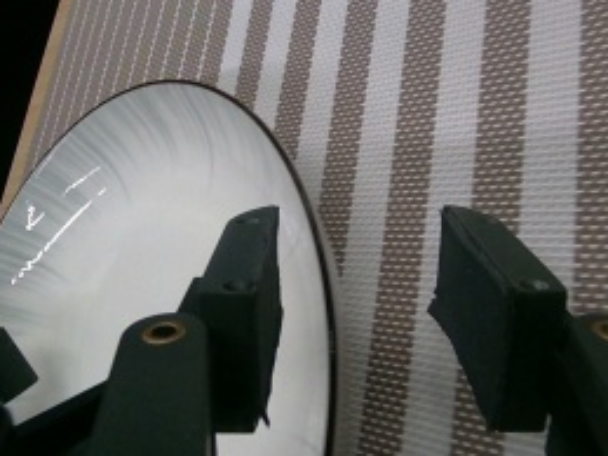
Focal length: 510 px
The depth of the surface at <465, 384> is 11.1 centimetres.
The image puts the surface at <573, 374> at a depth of 6.3 centimetres.
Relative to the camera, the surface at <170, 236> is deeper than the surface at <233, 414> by 10.7 centimetres.
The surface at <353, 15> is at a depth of 15.8 centimetres.
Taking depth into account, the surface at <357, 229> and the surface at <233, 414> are 7.2 centimetres apart.
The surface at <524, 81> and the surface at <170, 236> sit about 12.4 centimetres from each other.
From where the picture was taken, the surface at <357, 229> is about 13.8 centimetres away.
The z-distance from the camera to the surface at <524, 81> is 11.9 centimetres.
